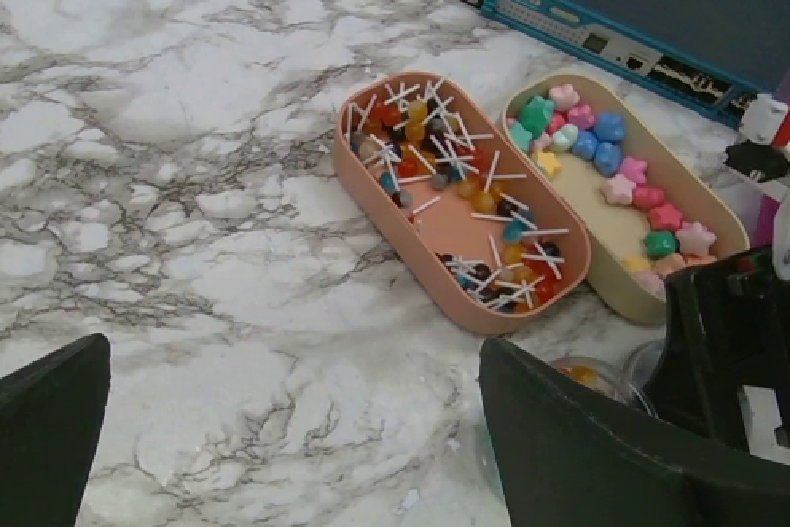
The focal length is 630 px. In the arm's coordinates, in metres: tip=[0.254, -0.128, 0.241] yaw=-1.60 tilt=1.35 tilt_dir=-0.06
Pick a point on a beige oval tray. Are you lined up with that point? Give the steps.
Beige oval tray: at (615, 226)
Spot straight below the gripper: (261, 490)
Gap right in the image ≈ 0.250 m
Gap up in the image ≈ 0.184 m
Image right, in the arm's axes = (cos(yaw), sin(yaw)) = (cos(-1.60), sin(-1.60)) = (-0.029, -1.000)
Image up, in the arm's axes = (-sin(yaw), cos(yaw)) = (1.000, -0.029)
Move = gap right · image right + gap up · image up = 0.250 · (-0.029, -1.000) + 0.184 · (1.000, -0.029) = (0.177, -0.255) m
Target = tip + move = (0.254, -0.128) + (0.177, -0.255) = (0.431, -0.383) m
Distance to move = √(0.177² + (-0.255)²) = 0.310 m
Lined up (within 0.02 m)? 0.310 ≥ 0.02, so no
